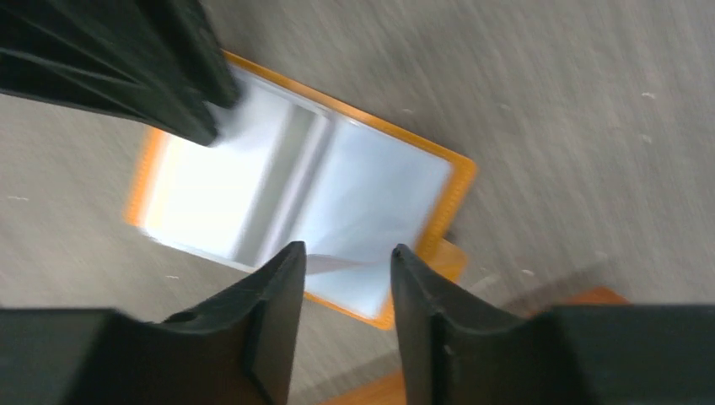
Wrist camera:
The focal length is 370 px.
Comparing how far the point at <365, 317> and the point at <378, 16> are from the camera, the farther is the point at <365, 317>.
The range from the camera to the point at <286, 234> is 0.19 metres.
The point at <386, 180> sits 0.18 metres from the camera.
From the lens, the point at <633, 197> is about 0.19 metres away.
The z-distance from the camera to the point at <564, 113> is 0.18 metres.
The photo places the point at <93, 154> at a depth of 0.19 metres.
